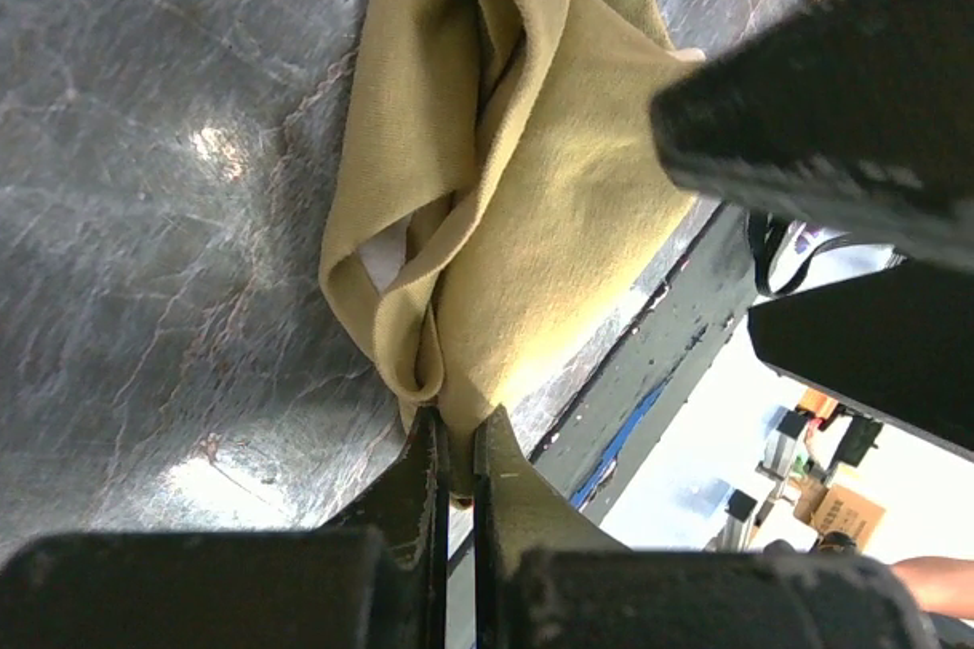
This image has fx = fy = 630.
side shift to align with the olive fabric seen at (510, 66) (m; use signs: + is right) = 0.009
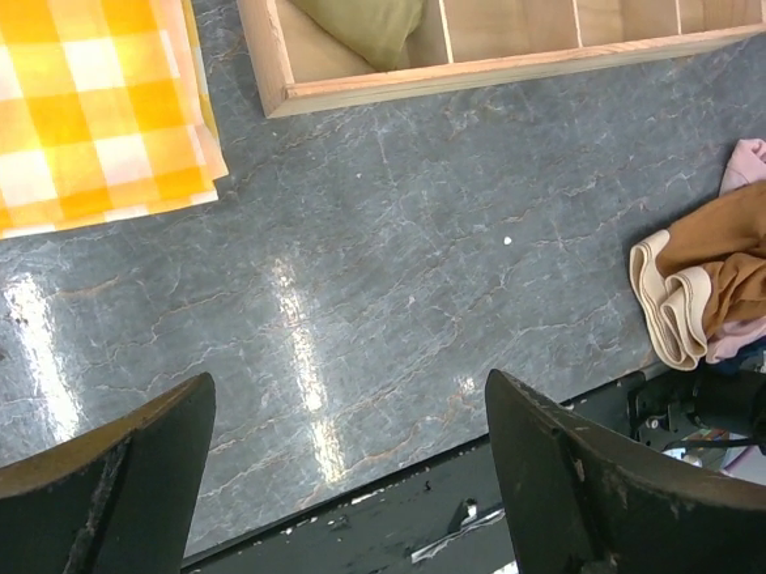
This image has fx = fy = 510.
side shift to align with the wooden divided box seen at (468, 42) (m; use signs: + is right) = 0.086
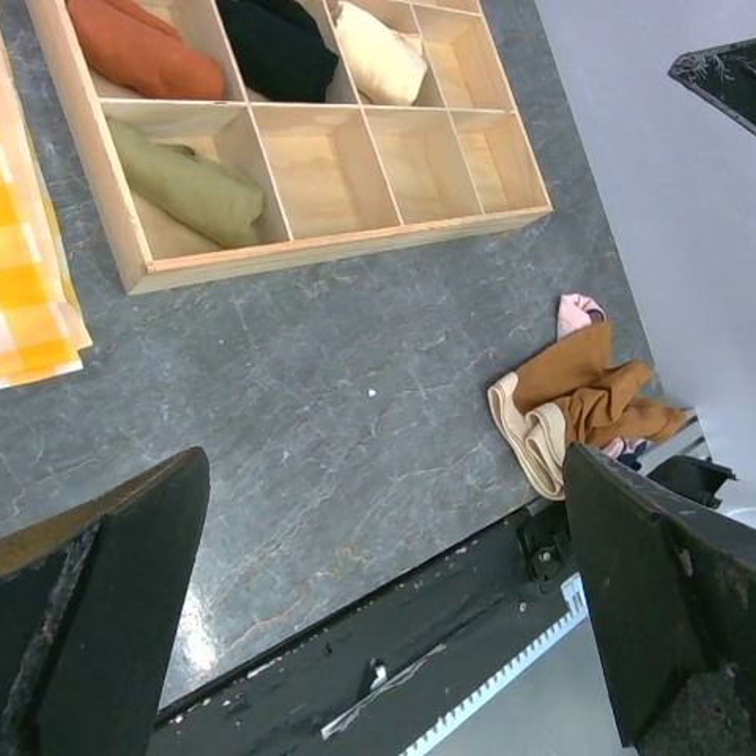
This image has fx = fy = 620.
side shift to align with the wooden divided box seen at (359, 177) (m; positive means right) = -0.025
